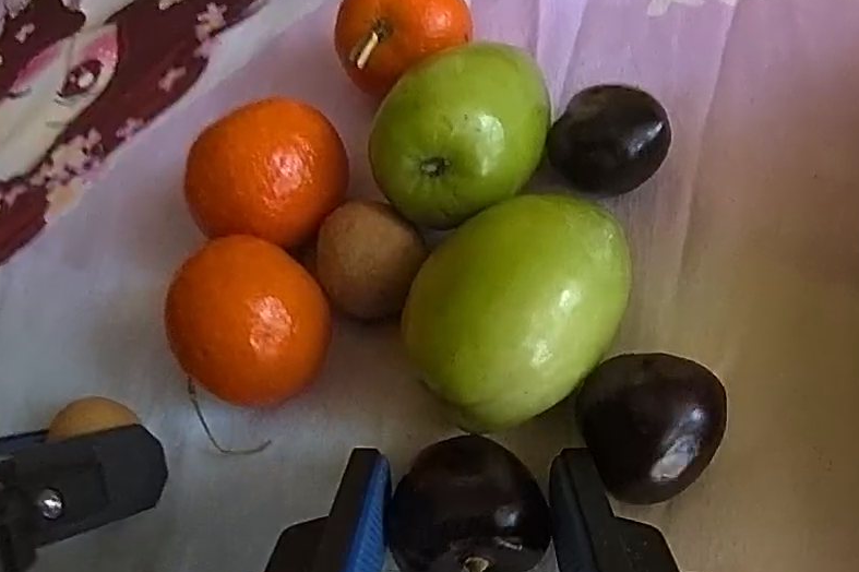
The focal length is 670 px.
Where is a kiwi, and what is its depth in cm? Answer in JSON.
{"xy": [369, 253], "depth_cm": 13.9}
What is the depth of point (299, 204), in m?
0.146
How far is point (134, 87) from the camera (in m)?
0.216
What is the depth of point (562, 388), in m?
0.120
